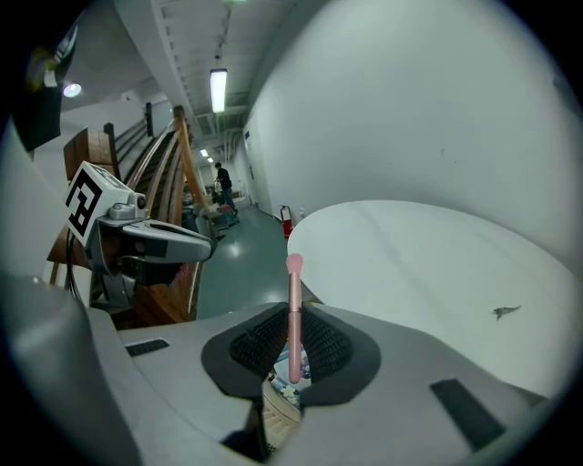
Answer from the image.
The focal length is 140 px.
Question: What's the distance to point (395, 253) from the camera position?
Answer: Depth: 23 centimeters.

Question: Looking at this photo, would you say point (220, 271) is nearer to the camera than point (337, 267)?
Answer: nope

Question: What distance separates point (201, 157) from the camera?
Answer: 378 centimeters, roughly.

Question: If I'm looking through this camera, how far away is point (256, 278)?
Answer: The camera is 139 centimeters from point (256, 278).

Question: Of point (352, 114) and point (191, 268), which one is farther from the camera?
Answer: Point (191, 268), by depth.

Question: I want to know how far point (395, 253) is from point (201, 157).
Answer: Approximately 556 centimeters.

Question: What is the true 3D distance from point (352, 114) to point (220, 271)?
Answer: My estimate is 194 centimeters.

